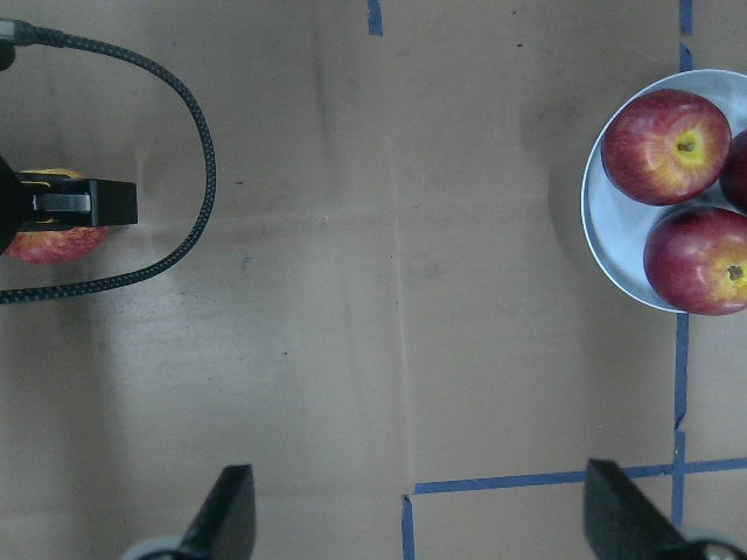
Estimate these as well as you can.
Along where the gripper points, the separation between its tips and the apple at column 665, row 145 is 0.211 metres.
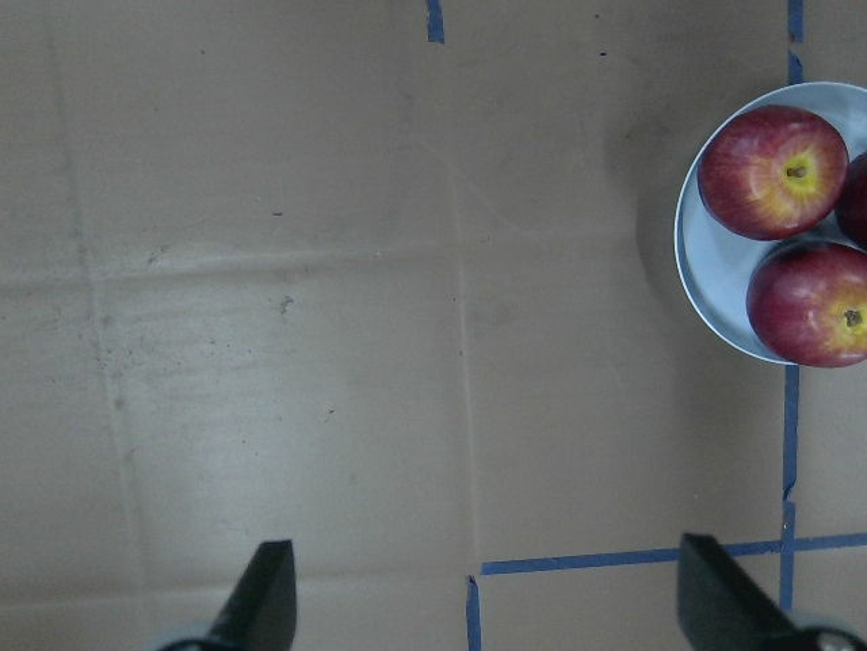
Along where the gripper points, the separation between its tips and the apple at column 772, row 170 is 0.211 metres.
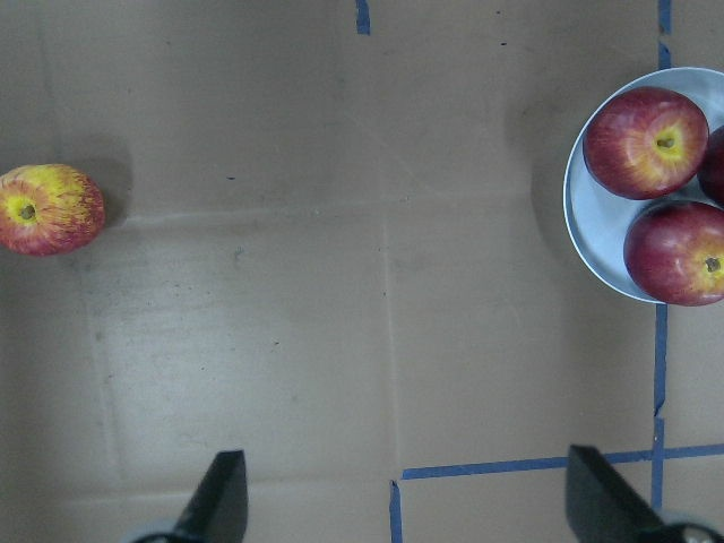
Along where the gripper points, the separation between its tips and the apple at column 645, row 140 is 0.211 metres.
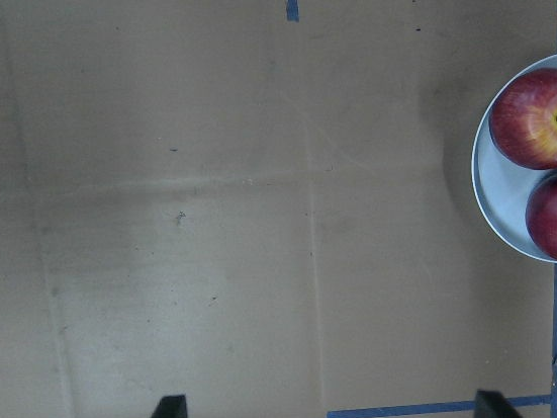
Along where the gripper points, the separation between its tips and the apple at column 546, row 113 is 0.209 metres.
